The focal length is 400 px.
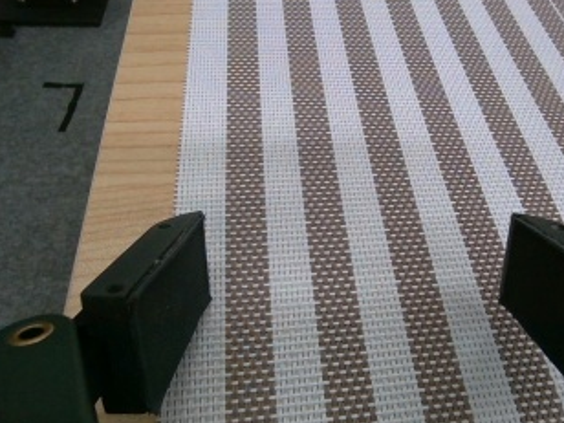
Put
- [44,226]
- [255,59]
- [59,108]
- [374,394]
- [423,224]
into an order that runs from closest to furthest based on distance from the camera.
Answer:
[374,394] < [423,224] < [255,59] < [44,226] < [59,108]

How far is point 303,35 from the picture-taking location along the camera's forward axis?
0.157 meters

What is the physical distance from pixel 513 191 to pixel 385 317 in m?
0.061

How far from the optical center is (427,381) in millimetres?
91

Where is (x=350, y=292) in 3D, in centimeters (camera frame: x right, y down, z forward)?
(1.8, 2.1, 10.3)

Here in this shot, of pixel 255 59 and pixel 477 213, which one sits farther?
pixel 255 59

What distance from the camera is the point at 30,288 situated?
78.3cm

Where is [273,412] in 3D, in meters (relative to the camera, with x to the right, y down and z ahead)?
(-0.002, 0.045, 0.089)

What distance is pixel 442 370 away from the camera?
0.092m

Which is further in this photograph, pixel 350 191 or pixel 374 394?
pixel 350 191

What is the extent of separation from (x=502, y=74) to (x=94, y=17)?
4.262ft

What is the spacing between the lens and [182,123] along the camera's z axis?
13.3cm

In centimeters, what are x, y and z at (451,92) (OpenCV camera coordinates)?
(6.3, -4.4, 14.1)

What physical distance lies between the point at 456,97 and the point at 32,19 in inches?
53.92

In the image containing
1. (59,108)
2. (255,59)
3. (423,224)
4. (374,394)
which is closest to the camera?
(374,394)

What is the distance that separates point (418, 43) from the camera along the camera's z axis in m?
0.156

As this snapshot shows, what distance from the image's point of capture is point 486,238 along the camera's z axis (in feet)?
0.363

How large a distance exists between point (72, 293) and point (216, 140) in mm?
59

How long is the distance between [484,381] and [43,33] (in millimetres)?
1394

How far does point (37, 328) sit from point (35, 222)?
2.999 feet

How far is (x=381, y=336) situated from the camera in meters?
0.097

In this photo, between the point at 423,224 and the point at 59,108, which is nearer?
the point at 423,224

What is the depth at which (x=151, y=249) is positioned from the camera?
0.075 m
